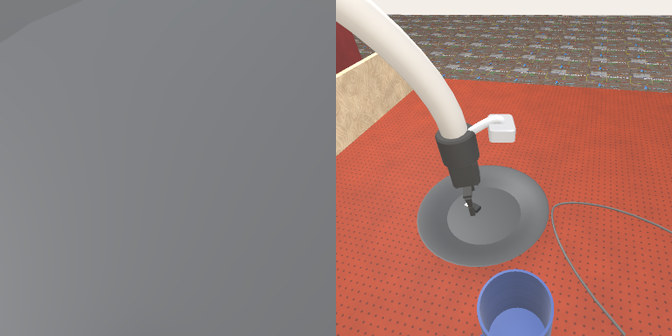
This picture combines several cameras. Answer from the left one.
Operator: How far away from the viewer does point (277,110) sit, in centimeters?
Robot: 16.2
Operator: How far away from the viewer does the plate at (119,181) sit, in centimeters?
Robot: 16.0
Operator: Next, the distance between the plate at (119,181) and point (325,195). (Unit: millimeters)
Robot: 44
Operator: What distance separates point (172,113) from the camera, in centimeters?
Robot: 16.0
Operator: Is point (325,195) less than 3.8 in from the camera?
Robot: no
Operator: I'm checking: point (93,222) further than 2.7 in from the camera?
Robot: yes
